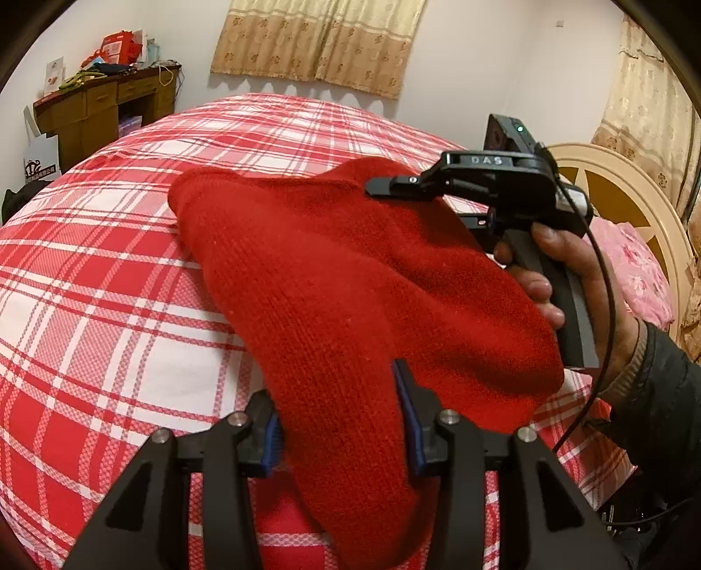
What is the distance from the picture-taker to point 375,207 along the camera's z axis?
18.8 centimetres

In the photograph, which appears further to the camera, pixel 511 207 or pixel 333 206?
pixel 333 206

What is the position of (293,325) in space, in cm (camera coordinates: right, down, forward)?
(-1.8, 0.9, 9.6)

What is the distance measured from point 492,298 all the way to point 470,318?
0.020 m

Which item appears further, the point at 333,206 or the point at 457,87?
the point at 457,87

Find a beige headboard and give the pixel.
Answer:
(621, 193)

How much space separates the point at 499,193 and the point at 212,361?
20.4 centimetres

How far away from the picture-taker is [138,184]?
223mm

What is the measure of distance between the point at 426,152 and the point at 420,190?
0.664m

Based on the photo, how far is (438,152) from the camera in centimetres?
78.1

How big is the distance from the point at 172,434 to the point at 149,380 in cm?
6.5

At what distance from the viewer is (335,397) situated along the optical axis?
0.279 feet

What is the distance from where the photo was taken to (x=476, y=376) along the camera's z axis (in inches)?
5.51

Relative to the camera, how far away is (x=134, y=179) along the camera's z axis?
22.7cm

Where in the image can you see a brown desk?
(104, 109)

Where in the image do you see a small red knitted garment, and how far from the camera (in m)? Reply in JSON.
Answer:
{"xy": [316, 280], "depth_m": 0.110}

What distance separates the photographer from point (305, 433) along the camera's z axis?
0.083 m

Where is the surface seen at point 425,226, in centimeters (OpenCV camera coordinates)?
(6.0, -5.3, 18.1)

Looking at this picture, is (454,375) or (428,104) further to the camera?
(428,104)

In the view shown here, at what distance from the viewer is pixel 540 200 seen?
0.133 meters
